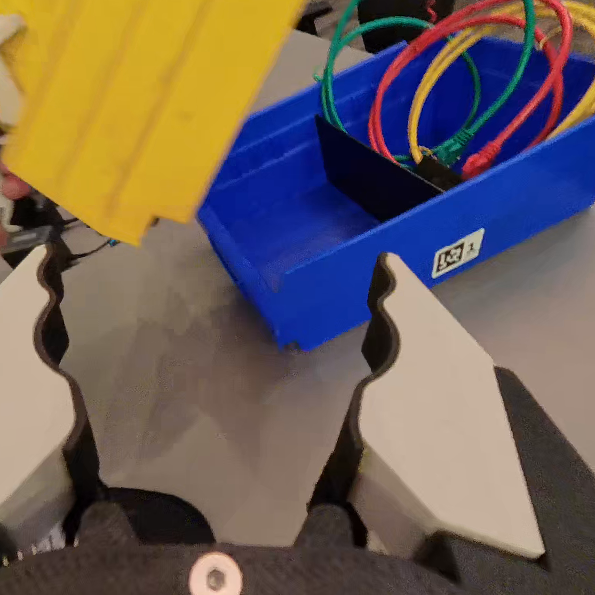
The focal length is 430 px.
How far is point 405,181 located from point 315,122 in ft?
0.445

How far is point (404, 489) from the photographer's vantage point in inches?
2.71

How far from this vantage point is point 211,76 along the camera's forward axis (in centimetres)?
19.2

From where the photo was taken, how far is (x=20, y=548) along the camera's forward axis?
58 millimetres

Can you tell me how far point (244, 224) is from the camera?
46.2cm

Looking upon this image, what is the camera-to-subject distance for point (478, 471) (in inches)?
2.90

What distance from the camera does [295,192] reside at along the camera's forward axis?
0.477m

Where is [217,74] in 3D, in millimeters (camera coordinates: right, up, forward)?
(-38, 104, 194)

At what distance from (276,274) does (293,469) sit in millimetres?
179

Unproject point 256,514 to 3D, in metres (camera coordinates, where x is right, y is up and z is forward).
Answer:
(-0.029, -0.134, 0.271)

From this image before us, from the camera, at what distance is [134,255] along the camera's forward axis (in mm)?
463

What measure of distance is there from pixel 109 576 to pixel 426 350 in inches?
2.84

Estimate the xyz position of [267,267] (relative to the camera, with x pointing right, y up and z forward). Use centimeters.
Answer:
(-3.3, 3.0, 41.3)

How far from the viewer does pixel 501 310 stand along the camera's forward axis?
34.7 cm

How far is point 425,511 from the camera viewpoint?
0.067 meters
